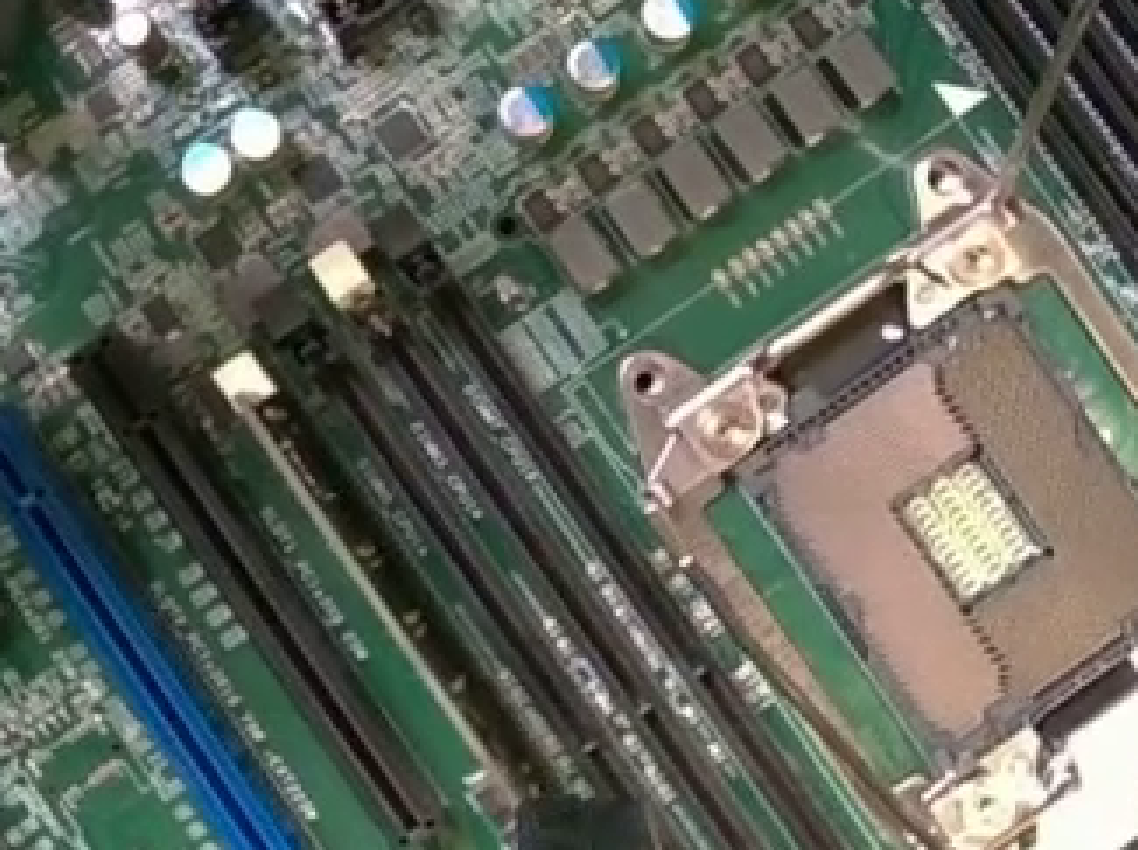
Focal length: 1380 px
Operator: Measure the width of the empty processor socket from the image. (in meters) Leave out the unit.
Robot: 0.048
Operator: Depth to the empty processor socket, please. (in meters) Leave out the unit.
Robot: 0.214
